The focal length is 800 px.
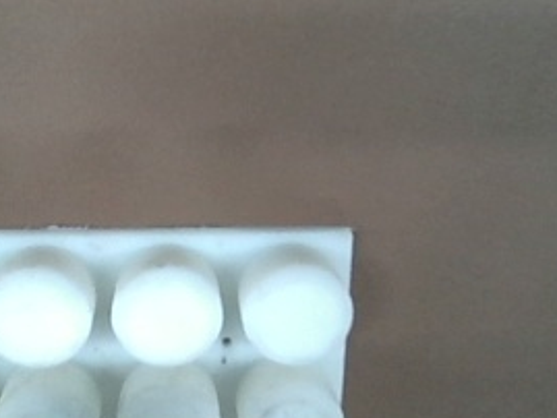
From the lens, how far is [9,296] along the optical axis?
0.186 m

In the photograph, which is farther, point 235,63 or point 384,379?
point 384,379

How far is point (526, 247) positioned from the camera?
22.3 cm

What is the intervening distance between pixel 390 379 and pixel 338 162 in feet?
0.217

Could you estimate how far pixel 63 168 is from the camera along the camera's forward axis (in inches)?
7.87

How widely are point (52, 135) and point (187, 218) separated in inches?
1.59

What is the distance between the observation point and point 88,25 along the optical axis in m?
0.190

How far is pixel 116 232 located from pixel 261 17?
0.065 m

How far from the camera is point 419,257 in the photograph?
8.65 inches

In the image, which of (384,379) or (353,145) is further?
(384,379)

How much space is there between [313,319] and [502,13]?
3.44 inches

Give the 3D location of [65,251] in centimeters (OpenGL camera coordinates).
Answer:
(-5.5, -1.1, -20.1)

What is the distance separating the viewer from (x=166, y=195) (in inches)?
8.10

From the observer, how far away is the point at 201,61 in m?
0.196

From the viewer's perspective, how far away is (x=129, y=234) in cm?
20.5

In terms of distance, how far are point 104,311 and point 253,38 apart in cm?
8.0

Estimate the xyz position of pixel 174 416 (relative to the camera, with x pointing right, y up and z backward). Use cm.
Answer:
(-2.7, -5.4, -20.4)

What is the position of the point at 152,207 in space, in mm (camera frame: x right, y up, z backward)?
(-33, 0, -206)

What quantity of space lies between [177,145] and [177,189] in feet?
0.038

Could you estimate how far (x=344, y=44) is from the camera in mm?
200
